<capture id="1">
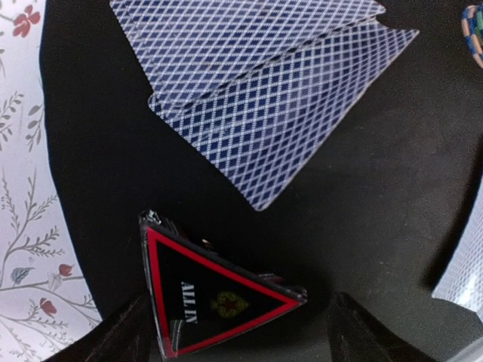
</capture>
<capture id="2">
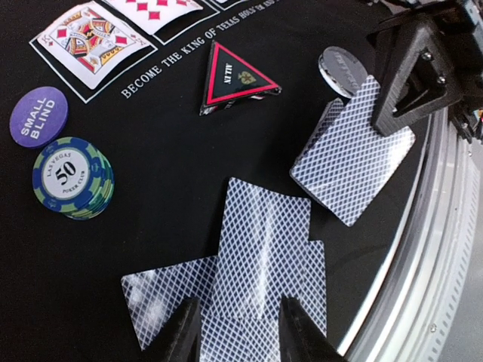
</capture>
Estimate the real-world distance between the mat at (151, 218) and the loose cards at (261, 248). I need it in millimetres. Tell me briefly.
That's roughly 70 mm.
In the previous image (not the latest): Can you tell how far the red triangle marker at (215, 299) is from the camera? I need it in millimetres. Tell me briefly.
83 mm, roughly.
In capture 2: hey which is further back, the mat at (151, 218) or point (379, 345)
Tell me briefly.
point (379, 345)
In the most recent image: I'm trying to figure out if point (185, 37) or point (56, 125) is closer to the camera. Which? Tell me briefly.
Point (56, 125), by the look of it.
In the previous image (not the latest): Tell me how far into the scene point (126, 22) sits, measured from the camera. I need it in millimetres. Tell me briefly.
It's about 79 mm away.
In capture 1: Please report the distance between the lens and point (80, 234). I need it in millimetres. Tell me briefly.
Depth: 90 mm.
